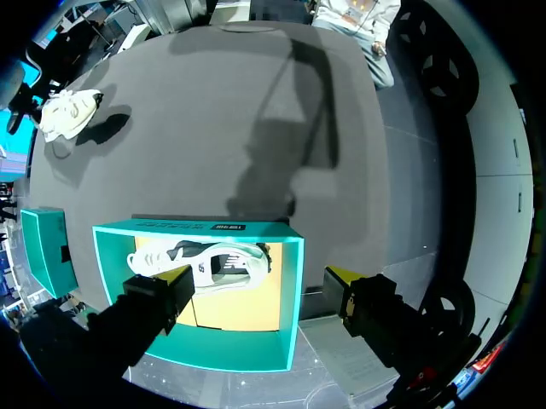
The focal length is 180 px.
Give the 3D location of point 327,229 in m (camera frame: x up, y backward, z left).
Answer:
(-0.057, -0.384, -0.134)

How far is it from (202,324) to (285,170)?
16.89 inches

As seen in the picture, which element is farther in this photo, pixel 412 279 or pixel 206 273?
pixel 412 279

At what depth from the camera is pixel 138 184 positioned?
0.351m

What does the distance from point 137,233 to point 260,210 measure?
24.0 centimetres

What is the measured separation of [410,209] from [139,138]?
1.835m

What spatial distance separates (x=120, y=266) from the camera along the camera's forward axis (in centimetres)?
28.5

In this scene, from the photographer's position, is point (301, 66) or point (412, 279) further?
point (412, 279)

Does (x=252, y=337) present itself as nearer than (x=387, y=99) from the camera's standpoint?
Yes

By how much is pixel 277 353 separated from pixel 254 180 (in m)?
0.388

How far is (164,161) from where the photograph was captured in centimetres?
35.3

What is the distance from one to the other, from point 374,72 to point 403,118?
837 millimetres

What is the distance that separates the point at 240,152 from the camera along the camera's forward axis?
1.195 feet

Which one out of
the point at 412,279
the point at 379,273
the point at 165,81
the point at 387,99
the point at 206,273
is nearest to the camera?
the point at 206,273

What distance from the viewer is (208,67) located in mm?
347

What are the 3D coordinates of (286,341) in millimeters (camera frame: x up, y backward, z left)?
(-270, -278, -38)

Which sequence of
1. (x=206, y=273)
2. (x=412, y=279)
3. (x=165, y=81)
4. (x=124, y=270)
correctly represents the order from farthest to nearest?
1. (x=412, y=279)
2. (x=165, y=81)
3. (x=124, y=270)
4. (x=206, y=273)

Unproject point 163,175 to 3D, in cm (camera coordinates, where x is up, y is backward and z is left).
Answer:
(6.3, -35.5, 23.2)

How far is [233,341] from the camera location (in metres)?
0.333

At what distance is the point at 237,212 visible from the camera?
14.52 inches

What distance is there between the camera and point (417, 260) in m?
1.270

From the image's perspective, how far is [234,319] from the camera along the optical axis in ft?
1.219

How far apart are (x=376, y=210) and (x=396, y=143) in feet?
4.162
